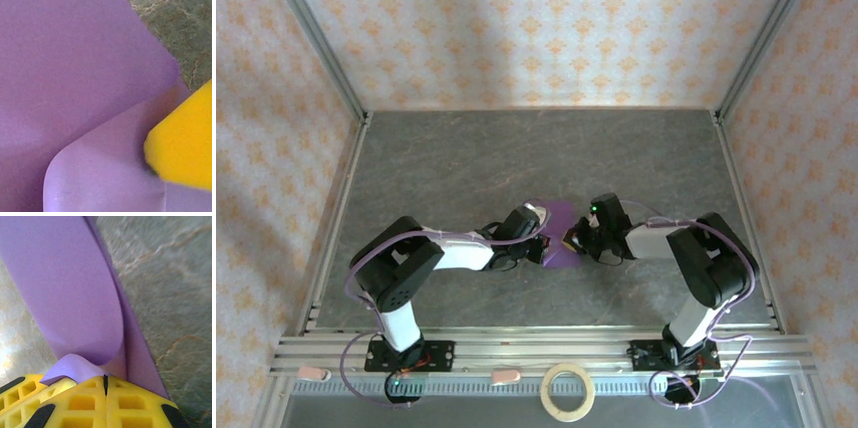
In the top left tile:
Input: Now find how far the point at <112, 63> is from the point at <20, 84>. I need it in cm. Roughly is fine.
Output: 4
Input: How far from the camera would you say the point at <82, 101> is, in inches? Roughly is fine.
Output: 4
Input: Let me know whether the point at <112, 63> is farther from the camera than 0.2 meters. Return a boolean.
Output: False
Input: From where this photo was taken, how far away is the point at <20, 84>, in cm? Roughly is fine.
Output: 10
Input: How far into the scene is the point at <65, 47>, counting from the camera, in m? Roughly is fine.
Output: 0.11
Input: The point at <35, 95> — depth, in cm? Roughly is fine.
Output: 10
